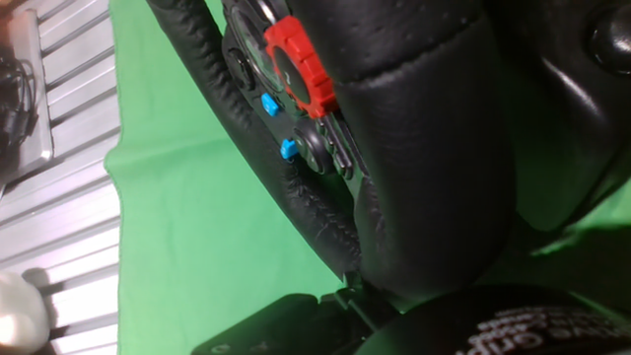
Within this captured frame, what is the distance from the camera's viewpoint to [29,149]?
0.505 m

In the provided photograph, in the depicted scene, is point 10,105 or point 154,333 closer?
point 154,333

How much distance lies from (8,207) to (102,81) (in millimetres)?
195

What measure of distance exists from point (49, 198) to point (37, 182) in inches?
1.15

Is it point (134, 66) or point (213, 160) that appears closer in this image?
point (213, 160)

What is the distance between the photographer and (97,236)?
454mm

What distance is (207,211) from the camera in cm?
39.5

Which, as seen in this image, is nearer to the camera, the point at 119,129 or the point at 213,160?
the point at 213,160

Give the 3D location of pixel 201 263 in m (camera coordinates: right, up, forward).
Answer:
(-0.106, -0.074, 0.392)

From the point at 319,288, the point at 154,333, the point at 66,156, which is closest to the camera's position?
the point at 319,288

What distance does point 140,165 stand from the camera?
429 millimetres

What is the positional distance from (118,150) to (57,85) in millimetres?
147

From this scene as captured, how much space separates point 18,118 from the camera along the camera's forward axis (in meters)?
0.505

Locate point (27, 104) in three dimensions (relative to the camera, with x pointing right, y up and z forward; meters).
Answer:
(-0.338, 0.086, 0.512)

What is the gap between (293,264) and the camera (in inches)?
13.90

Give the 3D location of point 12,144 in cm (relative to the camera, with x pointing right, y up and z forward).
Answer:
(-35.4, 4.0, 51.0)

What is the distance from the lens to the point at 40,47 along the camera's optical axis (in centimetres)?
53.1

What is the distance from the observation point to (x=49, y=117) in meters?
0.510

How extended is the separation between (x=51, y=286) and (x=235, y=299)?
0.236 metres

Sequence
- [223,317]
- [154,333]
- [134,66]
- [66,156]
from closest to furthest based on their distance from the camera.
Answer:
[223,317], [154,333], [134,66], [66,156]

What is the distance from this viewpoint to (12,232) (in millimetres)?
512

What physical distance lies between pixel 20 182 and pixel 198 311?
0.297 metres

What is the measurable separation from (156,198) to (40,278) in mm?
182
